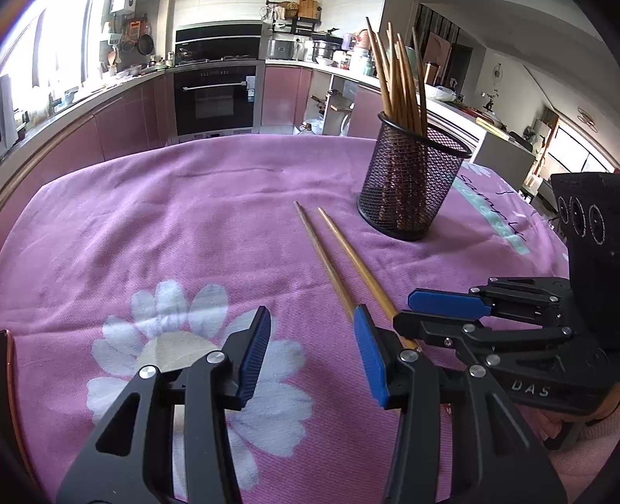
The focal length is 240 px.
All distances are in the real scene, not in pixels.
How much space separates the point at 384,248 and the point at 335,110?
156.1 cm

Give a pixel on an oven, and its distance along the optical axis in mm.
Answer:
(215, 97), 1643 mm

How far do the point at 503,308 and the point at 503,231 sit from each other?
0.678 feet

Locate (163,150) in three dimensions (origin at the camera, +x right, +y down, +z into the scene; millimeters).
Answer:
(-184, -124, 237)

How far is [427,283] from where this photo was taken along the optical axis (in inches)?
6.69

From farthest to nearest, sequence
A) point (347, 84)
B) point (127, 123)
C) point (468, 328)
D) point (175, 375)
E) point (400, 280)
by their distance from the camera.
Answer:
1. point (347, 84)
2. point (127, 123)
3. point (400, 280)
4. point (468, 328)
5. point (175, 375)

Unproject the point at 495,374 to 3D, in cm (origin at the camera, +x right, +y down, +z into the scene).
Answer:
(7.5, 5.0, 6.5)

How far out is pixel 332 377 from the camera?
11.5 cm

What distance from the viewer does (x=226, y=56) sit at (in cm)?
151.8

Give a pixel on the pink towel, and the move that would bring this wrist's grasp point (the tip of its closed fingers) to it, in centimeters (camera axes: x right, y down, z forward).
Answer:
(155, 233), offset (-12.5, -4.9, 3.2)

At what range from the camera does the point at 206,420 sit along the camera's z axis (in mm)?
45

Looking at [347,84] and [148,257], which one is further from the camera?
[347,84]

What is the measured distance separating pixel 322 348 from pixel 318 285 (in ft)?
0.144

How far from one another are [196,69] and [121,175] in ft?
6.465

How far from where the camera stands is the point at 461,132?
58.8cm

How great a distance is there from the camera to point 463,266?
18.8 centimetres

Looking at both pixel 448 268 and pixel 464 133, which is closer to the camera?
pixel 448 268

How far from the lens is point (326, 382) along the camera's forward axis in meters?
0.113

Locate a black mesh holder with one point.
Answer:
(411,186)

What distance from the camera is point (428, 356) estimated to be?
5.02 inches
